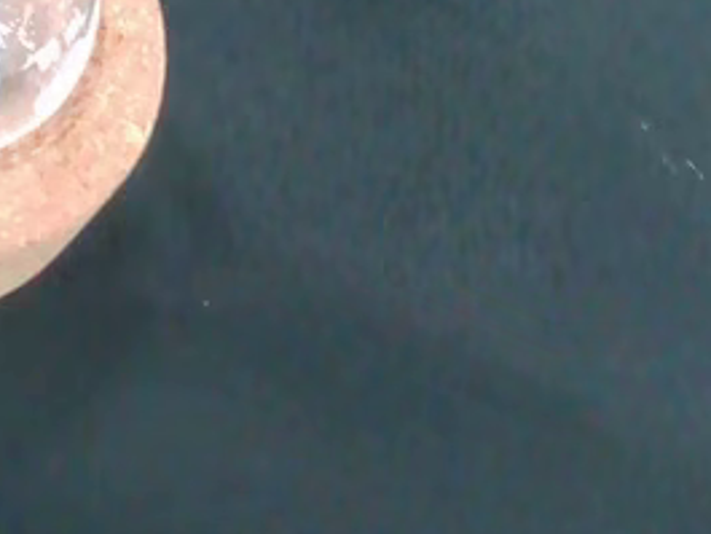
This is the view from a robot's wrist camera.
* **the surface at (224, 422) distance from lens:** 27.3 cm.
* **sensor-to-surface at (626, 358) distance:** 32.1 cm.
* **the surface at (682, 41) to the surface at (481, 417) straight line:** 10.4 cm.
* **the surface at (682, 41) minus the surface at (111, 473) depth:** 9.8 cm.
* **viewer distance to the surface at (229, 12):** 30.3 cm.
